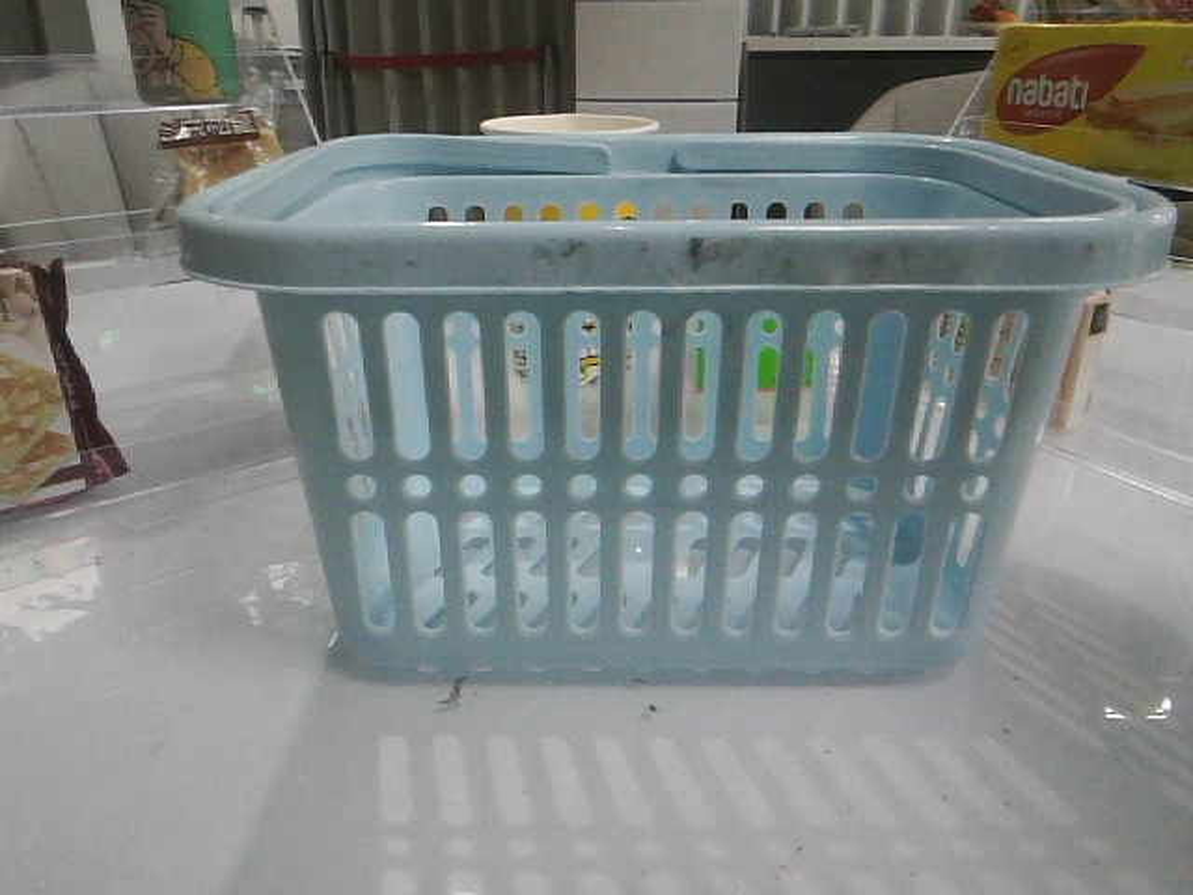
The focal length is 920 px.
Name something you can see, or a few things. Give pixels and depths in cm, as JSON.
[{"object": "yellow nabati wafer box", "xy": [1115, 97], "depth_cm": 58.1}, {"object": "green cartoon snack bag", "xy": [181, 51], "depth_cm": 58.9}, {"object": "yellow paper cup", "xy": [513, 125], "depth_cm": 66.5}]
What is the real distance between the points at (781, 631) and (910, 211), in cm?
22.8
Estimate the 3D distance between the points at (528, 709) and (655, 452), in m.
0.115
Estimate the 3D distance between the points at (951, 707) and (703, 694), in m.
0.093
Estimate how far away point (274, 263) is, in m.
0.261
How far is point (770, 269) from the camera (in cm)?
26.0
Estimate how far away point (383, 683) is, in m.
0.361
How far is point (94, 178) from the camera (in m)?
1.556
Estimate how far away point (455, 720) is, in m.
0.342
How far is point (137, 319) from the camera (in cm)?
80.9
